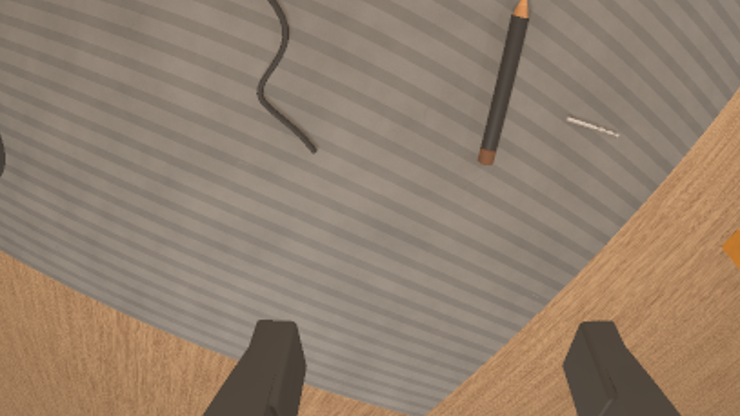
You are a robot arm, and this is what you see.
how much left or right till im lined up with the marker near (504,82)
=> 5.8 cm to the right or so.
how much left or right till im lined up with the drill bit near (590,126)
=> 13.0 cm to the right or so.
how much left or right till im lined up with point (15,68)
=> 34.9 cm to the left or so.
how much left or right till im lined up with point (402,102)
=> 1.0 cm to the left or so.
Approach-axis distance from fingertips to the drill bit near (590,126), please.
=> 21.8 cm or so.
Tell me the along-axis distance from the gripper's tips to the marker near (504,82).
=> 20.8 cm in the pointing direction.
